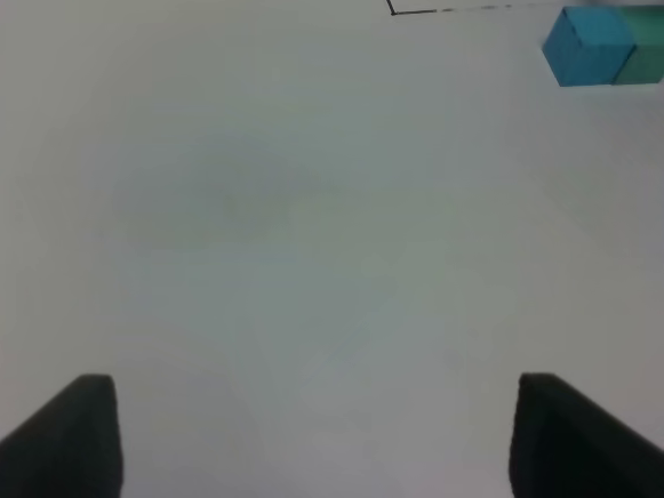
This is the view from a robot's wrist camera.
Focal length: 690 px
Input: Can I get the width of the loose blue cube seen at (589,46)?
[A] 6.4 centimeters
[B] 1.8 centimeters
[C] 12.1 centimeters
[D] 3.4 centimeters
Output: A
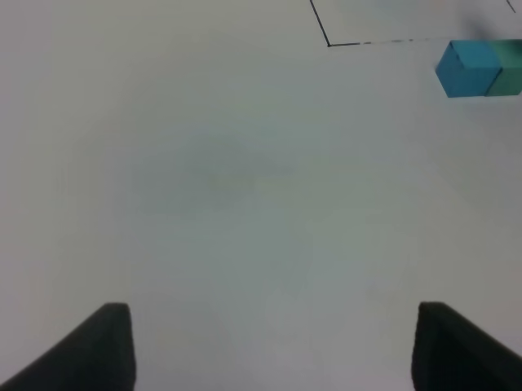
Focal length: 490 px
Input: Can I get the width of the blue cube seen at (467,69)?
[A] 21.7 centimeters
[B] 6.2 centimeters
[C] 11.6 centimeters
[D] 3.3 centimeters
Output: B
